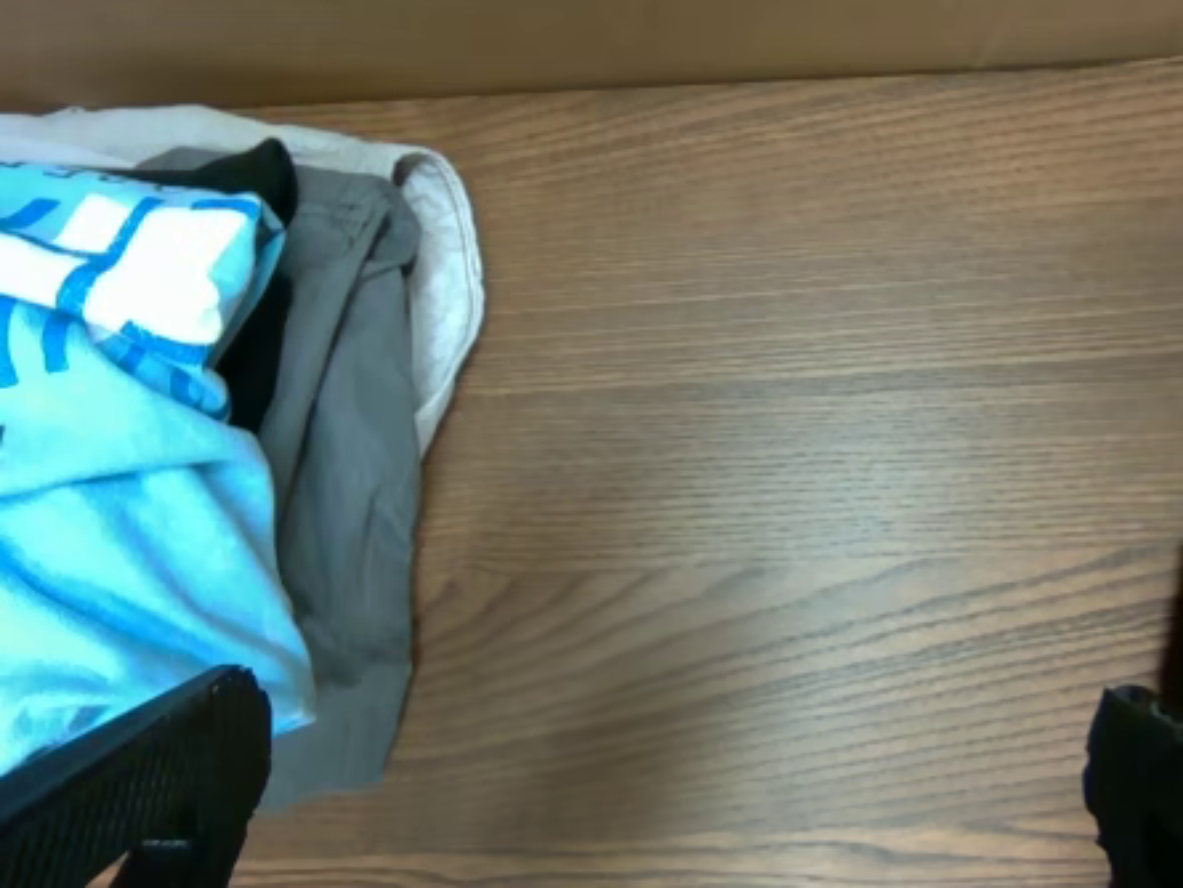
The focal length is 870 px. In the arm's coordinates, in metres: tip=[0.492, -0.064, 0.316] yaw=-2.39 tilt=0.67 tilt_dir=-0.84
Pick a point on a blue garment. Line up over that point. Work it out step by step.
Blue garment: at (51, 490)
Going straight down, the gripper lands at: (670, 628)
Error right in the picture ~ -0.173 m
Error up in the picture ~ 0.041 m
Picture right, in the arm's axes = (cos(yaw), sin(yaw)) = (cos(-2.39), sin(-2.39)) = (-0.731, -0.683)
Picture up, in the arm's axes = (-sin(yaw), cos(yaw)) = (0.683, -0.731)
Move = error right * picture right + error up * picture up = -0.173 * (-0.731, -0.683) + 0.041 * (0.683, -0.731) = (0.154, 0.088) m
New position = tip + move = (0.492, -0.064) + (0.154, 0.088) = (0.646, 0.024) m
Length of the move = sqrt(0.154**2 + 0.088**2) = 0.177 m
Lined up to begin with (within 0.02 m)? 0.177 >= 0.02, so no
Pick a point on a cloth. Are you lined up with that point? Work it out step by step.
Cloth: at (91, 139)
Going straight down, the gripper lands at: (670, 628)
Error right in the picture ~ -0.266 m
Error up in the picture ~ 0.216 m
Picture right, in the arm's axes = (cos(yaw), sin(yaw)) = (cos(-2.39), sin(-2.39)) = (-0.731, -0.683)
Picture up, in the arm's axes = (-sin(yaw), cos(yaw)) = (0.683, -0.731)
Move = error right * picture right + error up * picture up = -0.266 * (-0.731, -0.683) + 0.216 * (0.683, -0.731) = (0.342, 0.024) m
New position = tip + move = (0.492, -0.064) + (0.342, 0.024) = (0.834, -0.040) m
Length of the move = sqrt(0.342**2 + 0.024**2) = 0.343 m
Lined up (within 0.02 m)? 0.343 >= 0.02, so no
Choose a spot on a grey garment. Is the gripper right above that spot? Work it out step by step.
Grey garment: at (341, 447)
Going straight down, the gripper lands at: (670, 628)
Error right in the picture ~ -0.130 m
Error up in the picture ~ 0.071 m
Picture right, in the arm's axes = (cos(yaw), sin(yaw)) = (cos(-2.39), sin(-2.39)) = (-0.731, -0.683)
Picture up, in the arm's axes = (-sin(yaw), cos(yaw)) = (0.683, -0.731)
Move = error right * picture right + error up * picture up = -0.130 * (-0.731, -0.683) + 0.071 * (0.683, -0.731) = (0.144, 0.037) m
New position = tip + move = (0.492, -0.064) + (0.144, 0.037) = (0.636, -0.027) m
Length of the move = sqrt(0.144**2 + 0.037**2) = 0.149 m
Lined up (within 0.02 m)? 0.149 >= 0.02, so no
